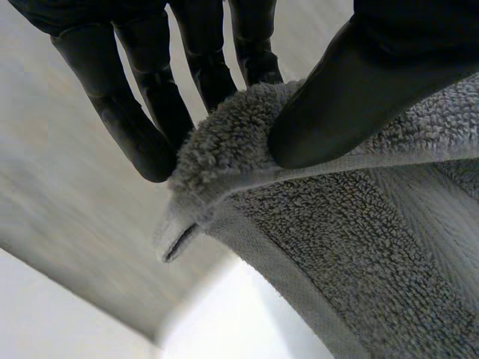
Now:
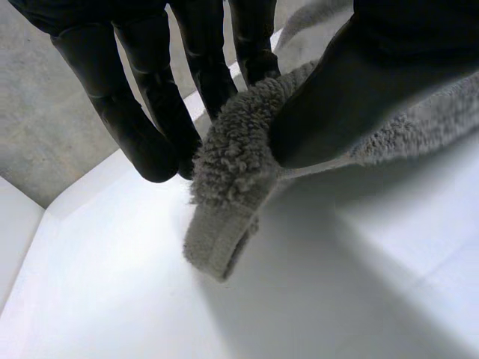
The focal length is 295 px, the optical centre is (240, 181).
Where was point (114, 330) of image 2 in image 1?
out of view
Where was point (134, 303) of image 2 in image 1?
out of view
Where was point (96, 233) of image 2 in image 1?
out of view
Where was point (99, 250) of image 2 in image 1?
out of view
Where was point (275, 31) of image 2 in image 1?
hidden
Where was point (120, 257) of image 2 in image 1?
out of view
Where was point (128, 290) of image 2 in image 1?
out of view
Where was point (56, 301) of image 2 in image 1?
out of view
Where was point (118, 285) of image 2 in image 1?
out of view
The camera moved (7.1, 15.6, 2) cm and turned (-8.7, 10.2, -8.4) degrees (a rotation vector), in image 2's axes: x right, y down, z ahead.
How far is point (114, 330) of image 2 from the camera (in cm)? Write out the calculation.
Match in image 1: out of view, so can't triangulate
Depth by eye ~ 21.4 cm
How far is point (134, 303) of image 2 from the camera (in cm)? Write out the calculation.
Match in image 1: out of view, so can't triangulate
Depth by eye ~ 22.4 cm
